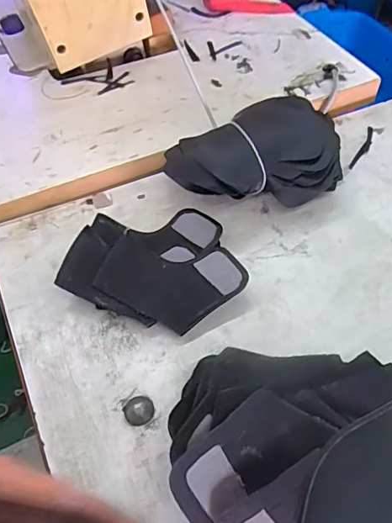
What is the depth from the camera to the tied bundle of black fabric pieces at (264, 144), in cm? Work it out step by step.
Opposite edges: (180, 186), (328, 114)
True size parallel to the image plane ~ 18.0 cm
Size in pixels = sqrt((328 - 180)**2 + (186 - 114)**2) = 165 px
Focal length ~ 480 px
Distance = focal length * true size / size in pixels = 480 * 18.0 / 165 = 52.4 cm
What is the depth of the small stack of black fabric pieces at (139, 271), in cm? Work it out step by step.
Opposite edges: (55, 277), (249, 277)
True size parallel to the image plane ~ 18.2 cm
Size in pixels = 249 - 55 = 194 px
Distance = focal length * true size / size in pixels = 480 * 18.2 / 194 = 45.0 cm
